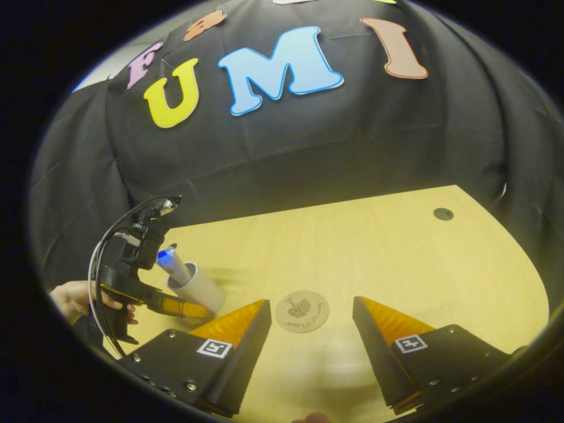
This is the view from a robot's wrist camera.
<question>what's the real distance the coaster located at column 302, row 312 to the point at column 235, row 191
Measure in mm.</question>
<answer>547 millimeters.</answer>
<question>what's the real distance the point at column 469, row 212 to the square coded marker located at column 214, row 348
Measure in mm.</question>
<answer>542 millimeters.</answer>
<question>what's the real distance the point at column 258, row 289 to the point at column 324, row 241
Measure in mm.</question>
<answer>182 millimeters.</answer>
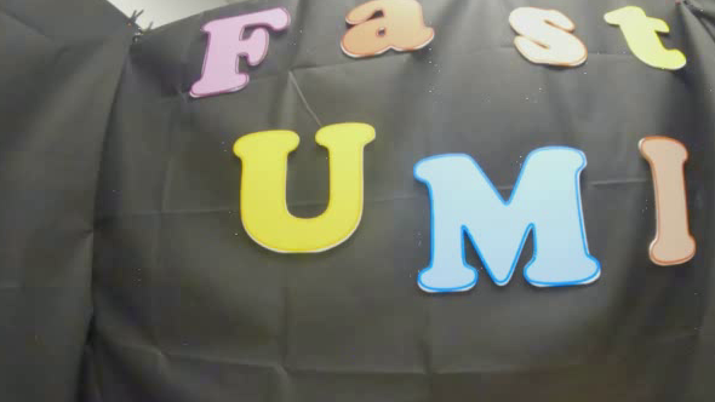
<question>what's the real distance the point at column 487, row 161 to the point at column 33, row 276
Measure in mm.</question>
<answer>1172 millimeters.</answer>
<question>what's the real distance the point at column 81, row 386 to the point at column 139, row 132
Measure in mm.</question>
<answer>871 millimeters.</answer>
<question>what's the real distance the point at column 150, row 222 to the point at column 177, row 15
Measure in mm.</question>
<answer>1429 millimeters.</answer>
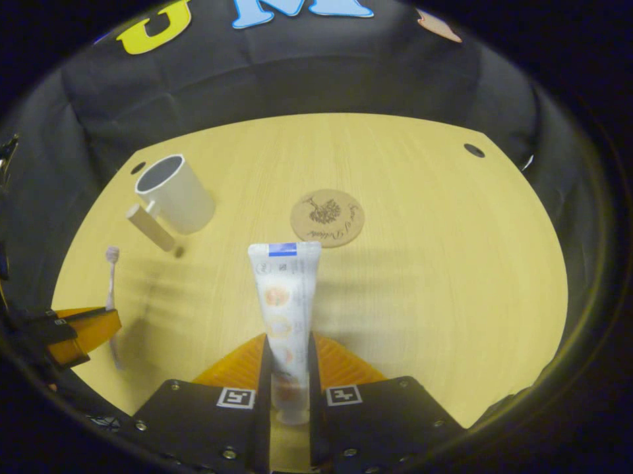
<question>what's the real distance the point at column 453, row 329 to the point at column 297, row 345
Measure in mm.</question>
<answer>170 millimeters.</answer>
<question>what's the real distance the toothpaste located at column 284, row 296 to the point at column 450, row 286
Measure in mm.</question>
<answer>190 millimeters.</answer>
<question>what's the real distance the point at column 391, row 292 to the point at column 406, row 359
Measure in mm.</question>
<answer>79 millimeters.</answer>
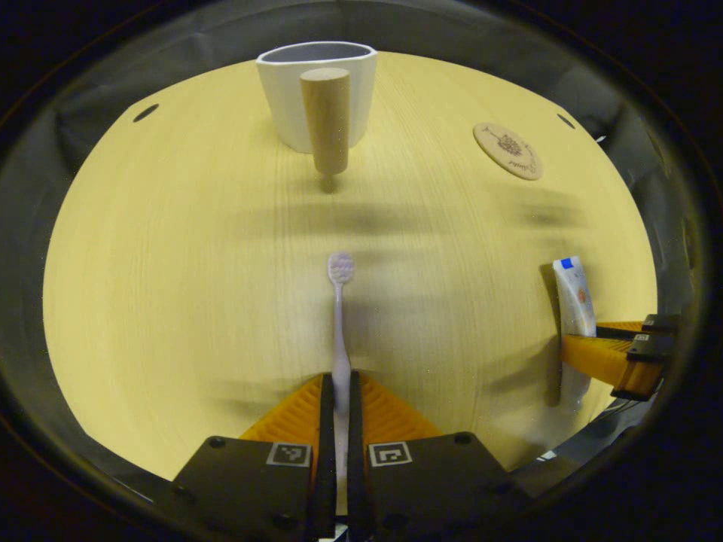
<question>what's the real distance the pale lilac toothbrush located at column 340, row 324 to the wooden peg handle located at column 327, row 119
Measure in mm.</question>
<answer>124 millimeters.</answer>
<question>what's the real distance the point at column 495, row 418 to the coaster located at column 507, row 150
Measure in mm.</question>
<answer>287 millimeters.</answer>
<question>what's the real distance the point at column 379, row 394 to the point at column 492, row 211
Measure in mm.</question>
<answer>174 millimeters.</answer>
